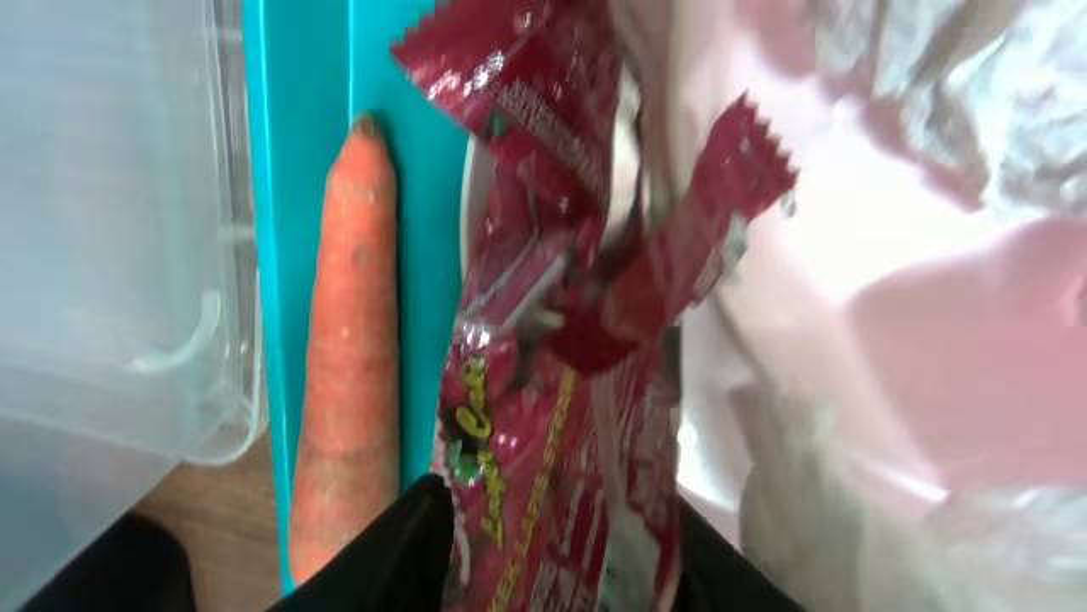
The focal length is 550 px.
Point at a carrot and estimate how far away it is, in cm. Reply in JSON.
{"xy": [349, 441], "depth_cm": 13.5}
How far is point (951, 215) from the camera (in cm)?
10.5
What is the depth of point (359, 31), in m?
0.120
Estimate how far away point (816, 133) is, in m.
0.108
